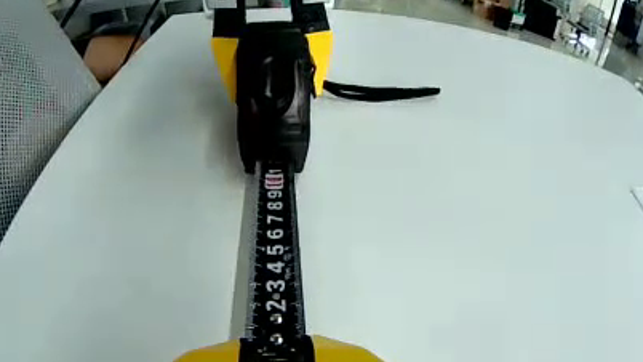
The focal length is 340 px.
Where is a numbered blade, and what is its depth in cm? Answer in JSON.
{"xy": [277, 289], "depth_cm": 13.7}
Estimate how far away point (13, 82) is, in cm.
22.5
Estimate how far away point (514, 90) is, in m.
0.350
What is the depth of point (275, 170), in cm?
19.7
